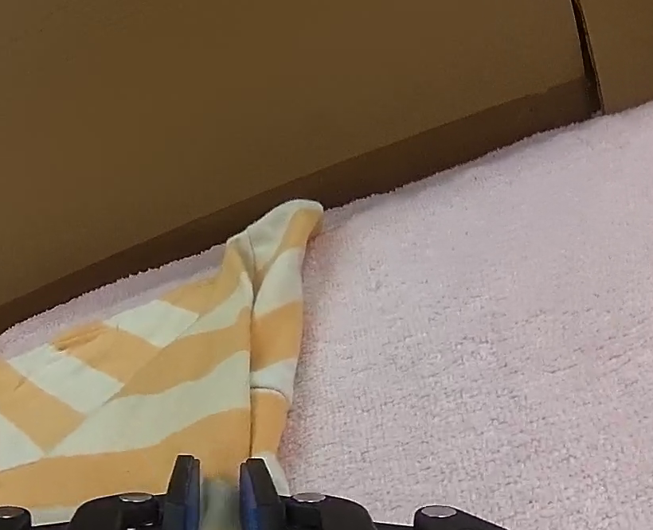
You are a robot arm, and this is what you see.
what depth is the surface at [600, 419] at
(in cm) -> I'd estimate 14.0 centimetres.
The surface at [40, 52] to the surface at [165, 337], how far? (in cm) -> 16.6 centimetres or so.
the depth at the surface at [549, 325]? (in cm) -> Roughly 17.7 centimetres from the viewpoint.
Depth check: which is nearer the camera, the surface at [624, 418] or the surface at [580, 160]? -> The surface at [624, 418] is nearer.
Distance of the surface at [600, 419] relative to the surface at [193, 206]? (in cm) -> I get 25.2 centimetres.
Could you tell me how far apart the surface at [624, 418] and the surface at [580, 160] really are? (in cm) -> Estimated: 14.8 centimetres.
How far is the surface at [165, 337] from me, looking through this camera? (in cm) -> 25.6 centimetres, roughly.
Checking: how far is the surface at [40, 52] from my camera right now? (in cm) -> The camera is 27.1 centimetres from the surface at [40, 52].
